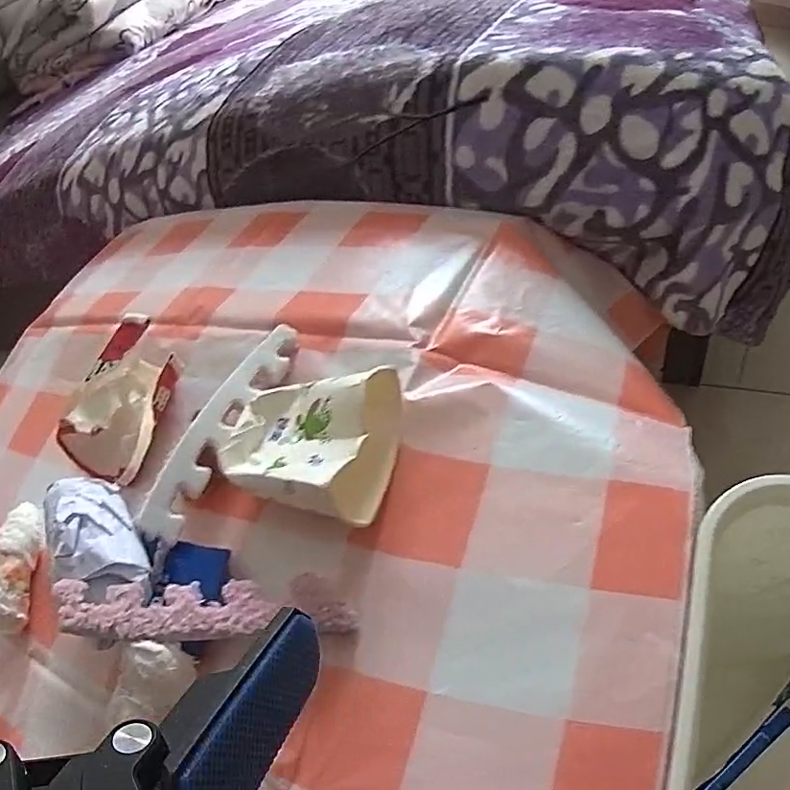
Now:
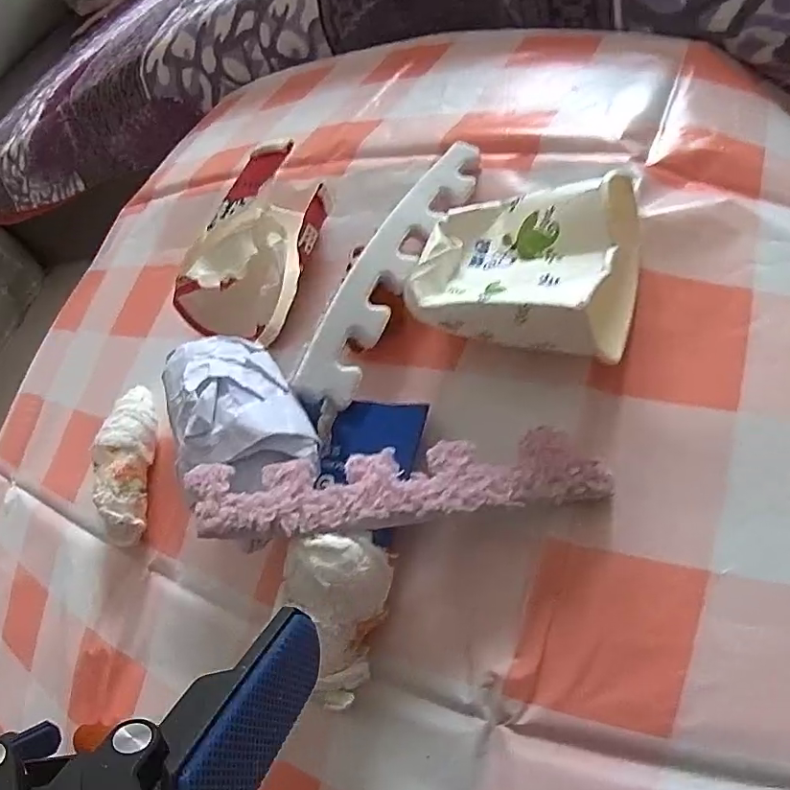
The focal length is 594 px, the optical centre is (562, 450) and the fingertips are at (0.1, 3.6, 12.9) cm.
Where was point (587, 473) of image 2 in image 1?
[334, 611]
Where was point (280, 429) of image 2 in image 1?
[121, 559]
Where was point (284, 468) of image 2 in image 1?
[122, 588]
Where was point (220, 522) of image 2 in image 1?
[75, 622]
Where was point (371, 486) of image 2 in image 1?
[180, 609]
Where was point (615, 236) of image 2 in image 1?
[367, 425]
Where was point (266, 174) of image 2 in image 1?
[134, 338]
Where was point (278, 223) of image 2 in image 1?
[140, 382]
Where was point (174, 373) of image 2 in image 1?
[50, 503]
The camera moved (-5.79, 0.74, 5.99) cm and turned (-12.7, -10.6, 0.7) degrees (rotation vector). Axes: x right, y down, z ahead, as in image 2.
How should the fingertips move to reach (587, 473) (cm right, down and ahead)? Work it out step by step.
Same point in image 1: (334, 611)
Lens distortion: too large to triangulate
Estimated depth ~ 19.2 cm
Right of the camera = (x - centre x) * depth / focal length = (587 - 562) * 19.2 / 594 = 0.8 cm
Down from the camera = (y - centre y) * depth / focal length = (473 - 450) * 19.2 / 594 = 0.7 cm
From the fingertips = (right, down, depth) - fingertips = (0.8, 0.7, 19.2) - (0.1, 3.6, 12.9) = (0.7, -2.9, 6.3) cm
Is that point where the fingertips would close? no
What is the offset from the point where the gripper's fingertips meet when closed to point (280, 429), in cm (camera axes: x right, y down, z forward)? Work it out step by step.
Same point in image 1: (121, 559)
Lens distortion: too large to triangulate
Estimated depth ~ 18.2 cm
Right of the camera ~ -9.4 cm
Down from the camera ~ -0.7 cm
From the fingertips = (right, down, depth) - fingertips = (-9.4, -0.7, 18.2) - (0.1, 3.6, 12.9) = (-9.5, -4.3, 5.3) cm
Is that point where the fingertips would close? no
